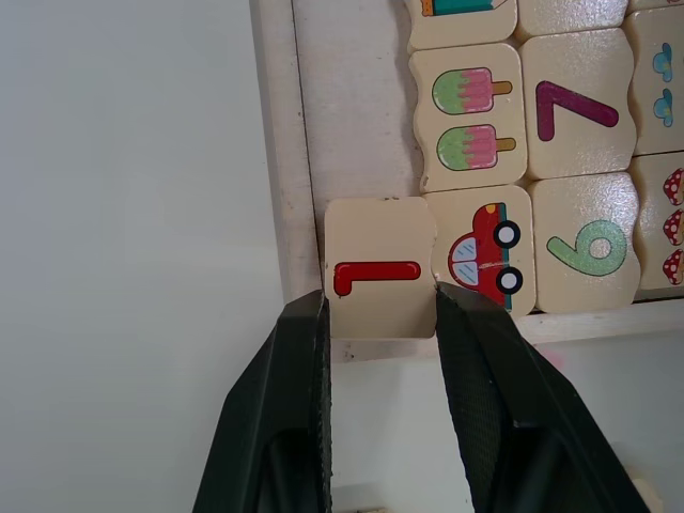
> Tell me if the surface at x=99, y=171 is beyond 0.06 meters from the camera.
Yes.
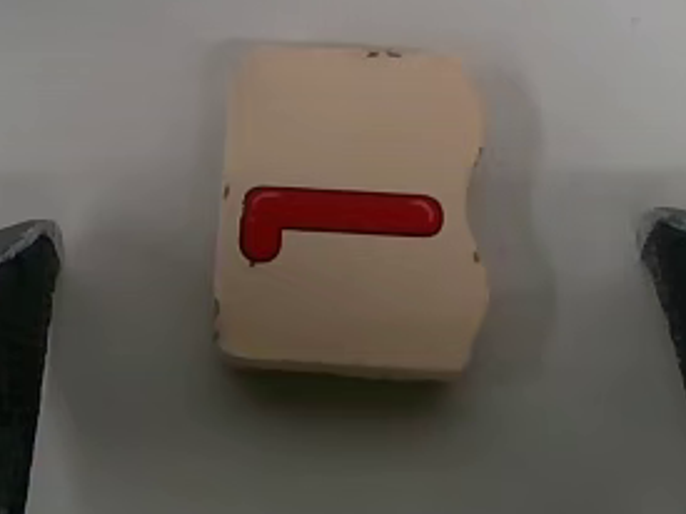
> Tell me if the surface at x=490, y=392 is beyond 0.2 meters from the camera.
No.
